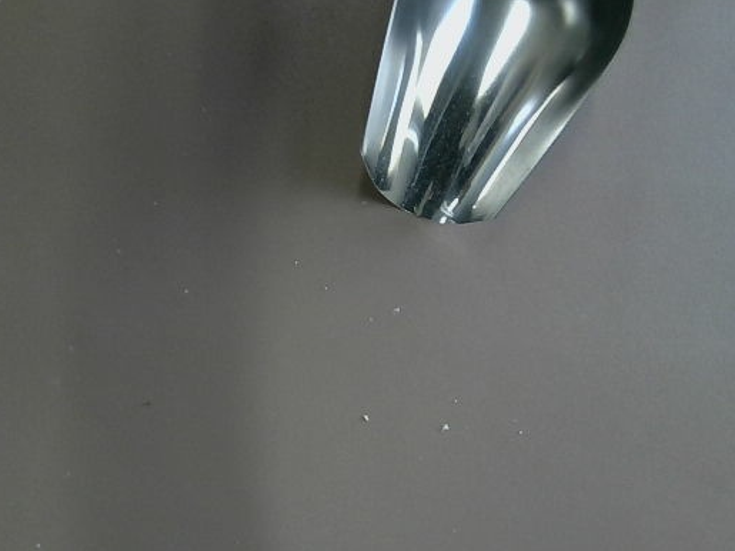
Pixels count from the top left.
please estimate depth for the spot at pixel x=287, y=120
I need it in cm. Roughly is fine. 31 cm
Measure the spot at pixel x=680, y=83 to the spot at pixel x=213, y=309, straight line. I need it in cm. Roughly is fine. 25 cm
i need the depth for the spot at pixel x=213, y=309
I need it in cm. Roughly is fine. 32 cm
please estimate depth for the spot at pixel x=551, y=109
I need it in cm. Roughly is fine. 29 cm
